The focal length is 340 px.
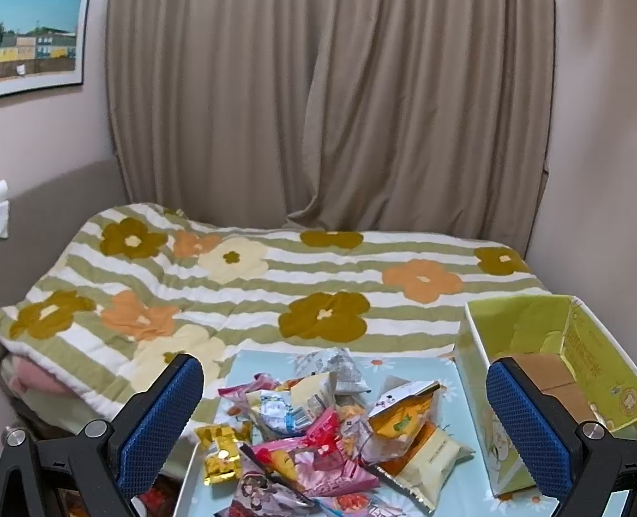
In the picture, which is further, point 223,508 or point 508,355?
point 508,355

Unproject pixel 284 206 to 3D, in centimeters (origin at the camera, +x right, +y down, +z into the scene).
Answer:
(-16.9, -25.8, 164.1)

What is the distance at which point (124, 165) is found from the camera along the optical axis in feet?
4.839

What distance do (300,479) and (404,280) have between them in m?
0.932

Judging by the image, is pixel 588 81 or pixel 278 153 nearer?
pixel 588 81

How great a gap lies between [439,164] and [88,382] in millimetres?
1576

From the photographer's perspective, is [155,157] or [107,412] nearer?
[107,412]

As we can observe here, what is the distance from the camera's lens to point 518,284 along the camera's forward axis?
110.8 centimetres

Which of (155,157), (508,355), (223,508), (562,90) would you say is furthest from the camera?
(155,157)

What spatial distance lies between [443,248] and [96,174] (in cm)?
162.6

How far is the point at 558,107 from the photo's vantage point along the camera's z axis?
113.0 centimetres

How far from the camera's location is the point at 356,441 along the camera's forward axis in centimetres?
36.9

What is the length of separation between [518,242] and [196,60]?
1.832 m

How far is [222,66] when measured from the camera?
1330 millimetres

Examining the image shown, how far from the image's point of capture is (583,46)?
84.8cm

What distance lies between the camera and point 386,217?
1.605 meters

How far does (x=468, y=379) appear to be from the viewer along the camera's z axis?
0.479m

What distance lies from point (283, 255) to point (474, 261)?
30.84 inches

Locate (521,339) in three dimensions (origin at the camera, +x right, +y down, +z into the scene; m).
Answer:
(0.387, 0.155, 0.548)

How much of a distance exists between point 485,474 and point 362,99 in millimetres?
1425

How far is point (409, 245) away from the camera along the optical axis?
4.505ft

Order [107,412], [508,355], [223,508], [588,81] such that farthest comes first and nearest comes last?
[588,81], [107,412], [508,355], [223,508]

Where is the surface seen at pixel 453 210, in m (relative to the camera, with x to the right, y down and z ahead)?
(0.679, -0.247, 1.595)
